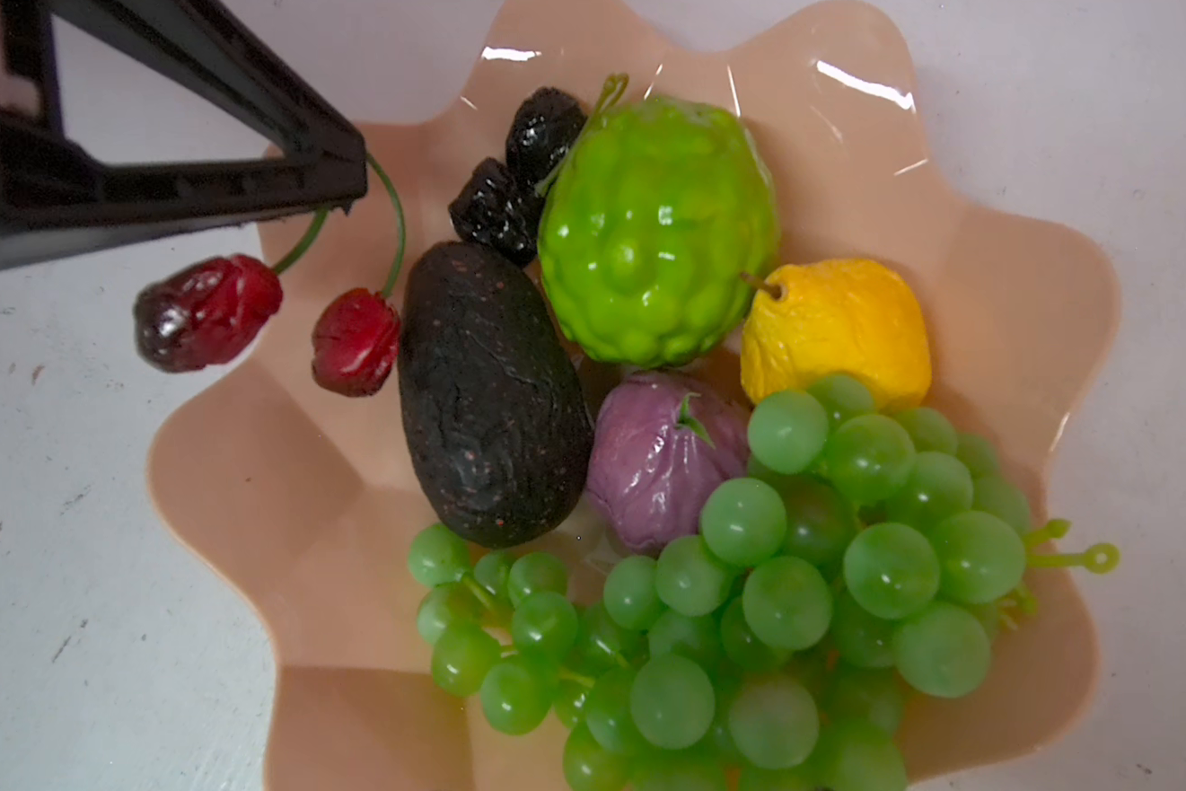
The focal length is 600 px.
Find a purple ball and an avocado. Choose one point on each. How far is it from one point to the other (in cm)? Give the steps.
Purple ball: at (659, 467), depth ≈ 16.3 cm
Avocado: at (492, 399), depth ≈ 16.6 cm
Gap across the image ≈ 4.9 cm
Depth gap = 16.6 − 16.3 = 0.3 cm
Straight-line distance = √(gap across the image² + depth gap²) = √(4.9² + 0.3²) = 4.9 cm
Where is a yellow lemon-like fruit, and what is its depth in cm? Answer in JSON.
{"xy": [845, 320], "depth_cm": 15.2}
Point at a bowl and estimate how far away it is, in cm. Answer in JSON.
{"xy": [282, 486], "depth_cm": 18.1}
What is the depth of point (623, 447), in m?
0.169
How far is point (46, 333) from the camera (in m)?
0.257
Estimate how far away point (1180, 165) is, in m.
0.229
